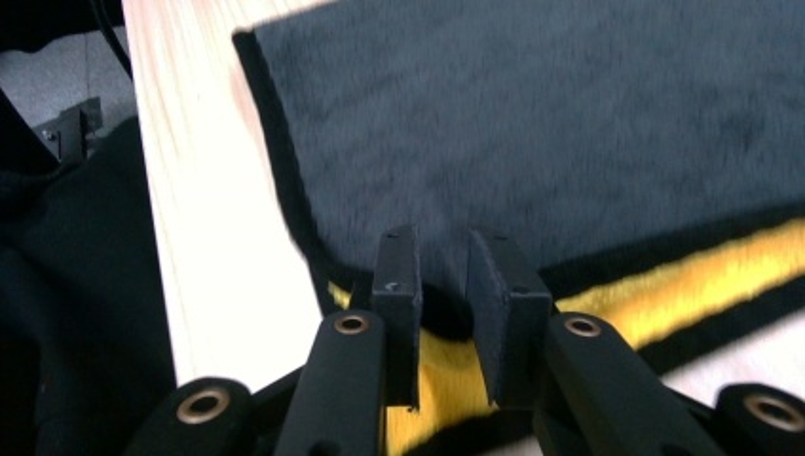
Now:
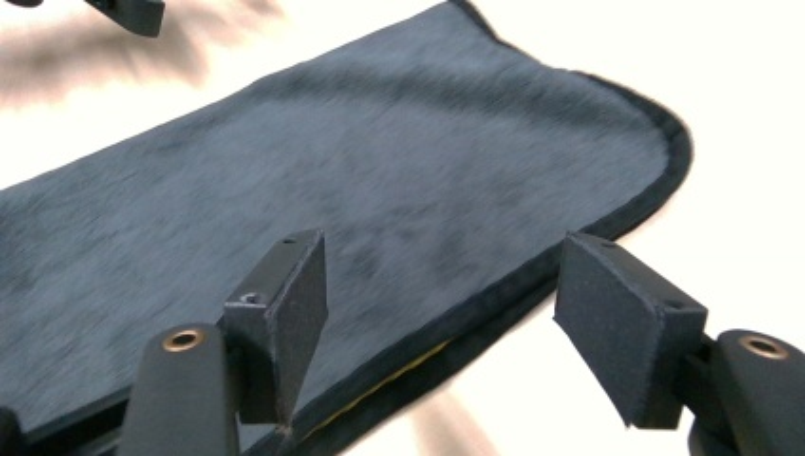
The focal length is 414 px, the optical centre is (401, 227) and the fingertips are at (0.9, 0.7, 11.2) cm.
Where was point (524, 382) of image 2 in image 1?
out of view
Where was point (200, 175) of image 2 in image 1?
[488, 21]
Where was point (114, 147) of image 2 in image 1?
out of view
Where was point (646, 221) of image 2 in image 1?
out of view
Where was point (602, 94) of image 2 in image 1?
out of view
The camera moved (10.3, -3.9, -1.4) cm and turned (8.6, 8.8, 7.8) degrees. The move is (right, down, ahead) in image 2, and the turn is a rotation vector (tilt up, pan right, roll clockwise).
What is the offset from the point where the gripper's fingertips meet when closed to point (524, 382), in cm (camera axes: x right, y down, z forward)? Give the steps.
Same point in image 1: out of view, so can't triangulate
Depth by eye ≈ 14.7 cm
Right of the camera = (x - centre x) · depth / focal length = (524 - 401) · 14.7 / 414 = 4.4 cm
Down from the camera = (y - centre y) · depth / focal length = (382 - 227) · 14.7 / 414 = 5.5 cm
From the fingertips = (right, down, depth) - fingertips = (4.4, 5.5, 14.7) - (0.9, 0.7, 11.2) = (3.5, 4.8, 3.5) cm
If I closed now, would that point be between the fingertips? no
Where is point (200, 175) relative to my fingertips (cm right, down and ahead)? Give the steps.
Same point in image 1: (488, 21)
Lens distortion: small
Corrected for the turn = (488, 21) rotated by (-8.6, -8.8, -7.8) degrees = (398, 91)
Disparity in x = 398 - 200 = 198 px
Pixels from centre = 398 - 401 = -3 px
Depth = (focal length · move right - pixels from centre · move ahead) / disparity = (414 · 10.3 - (-3) · (-1.4)) / 198 = (4264.2 - 4.2) / 198 = 4260 / 198 = 21.5 cm
Right of the camera = (x - centre x) · depth / focal length = (200 - 401) · 21.5 / 414 = -10.4 cm
Down from the camera = (y - centre y) · depth / focal length = (175 - 227) · 21.5 / 414 = -2.7 cm
From the fingertips = (right, down, depth) - fingertips = (-10.4, -2.7, 21.5) - (0.9, 0.7, 11.2) = (-11.3, -3.4, 10.3) cm
If I closed now, would that point be between the fingertips? no
